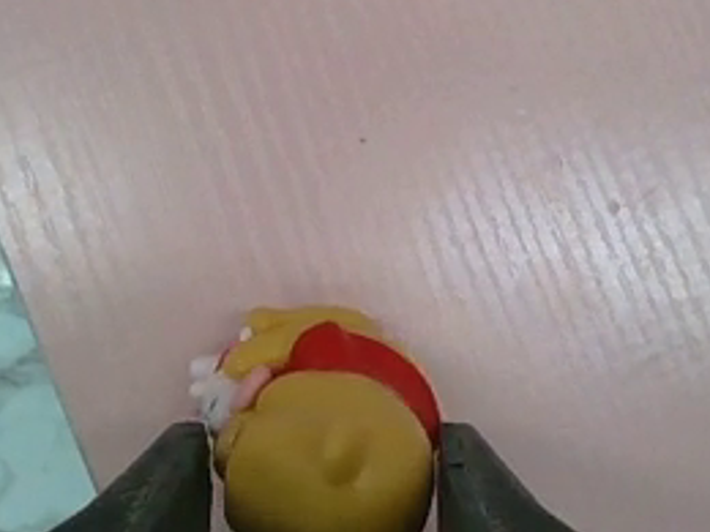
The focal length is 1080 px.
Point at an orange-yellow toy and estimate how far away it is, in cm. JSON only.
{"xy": [320, 418], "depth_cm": 13.2}
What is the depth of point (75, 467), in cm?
51.4
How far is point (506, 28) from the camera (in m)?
0.167
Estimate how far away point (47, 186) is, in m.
0.165
